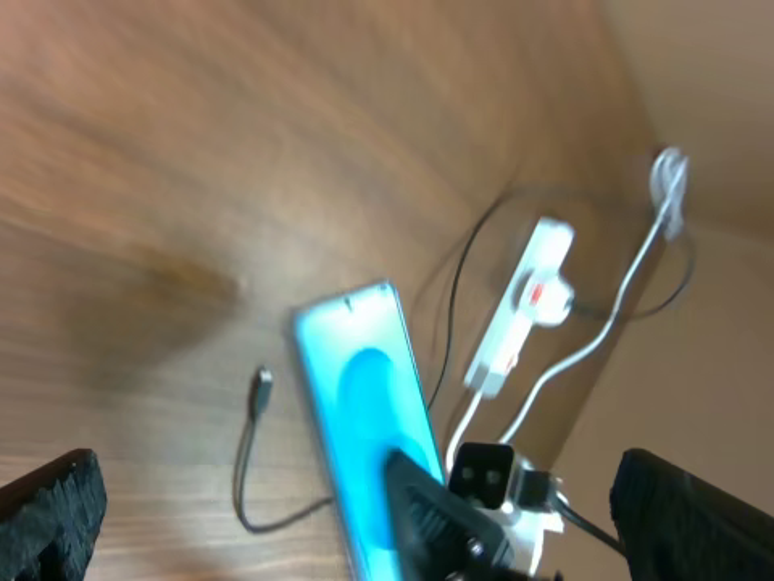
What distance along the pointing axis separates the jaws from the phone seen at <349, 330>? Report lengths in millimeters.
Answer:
That'd be 128 millimeters.
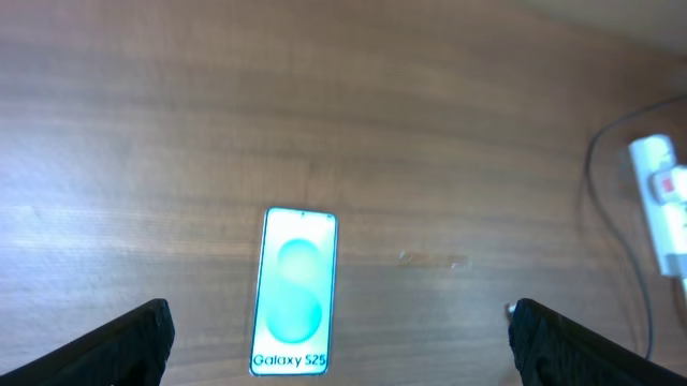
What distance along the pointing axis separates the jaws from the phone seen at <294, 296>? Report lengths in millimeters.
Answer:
That'd be 177 millimeters.
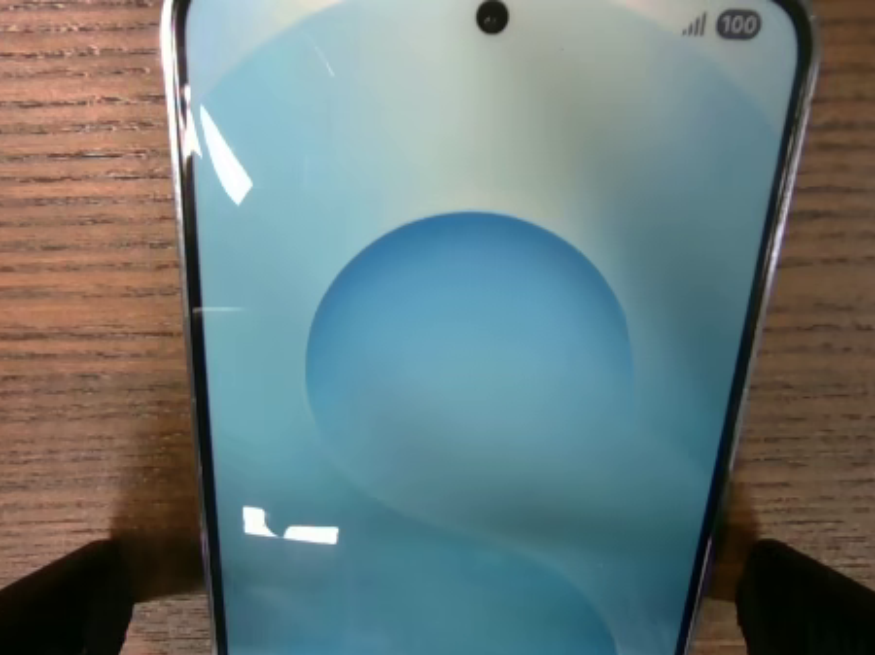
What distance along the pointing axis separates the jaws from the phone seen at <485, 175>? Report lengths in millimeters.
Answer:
That'd be 11 millimeters.
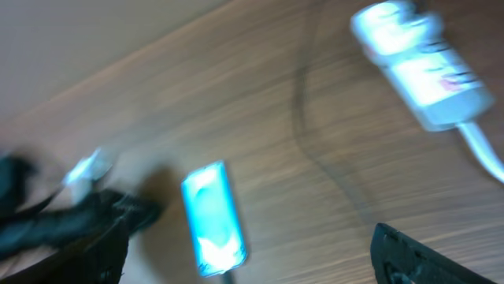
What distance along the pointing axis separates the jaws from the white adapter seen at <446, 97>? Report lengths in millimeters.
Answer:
That'd be 229 millimeters.
